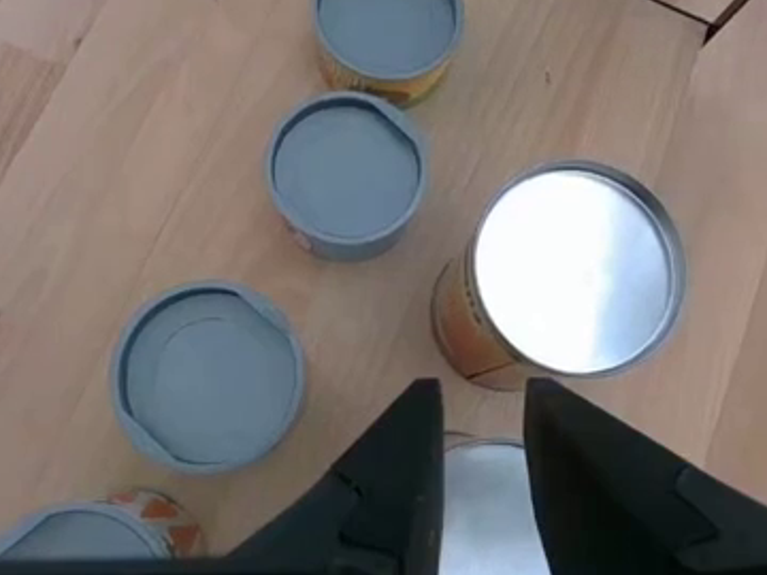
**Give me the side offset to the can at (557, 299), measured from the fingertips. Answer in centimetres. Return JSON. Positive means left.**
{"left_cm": -2.7}

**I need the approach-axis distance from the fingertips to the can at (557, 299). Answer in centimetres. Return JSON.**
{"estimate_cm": 10.0}

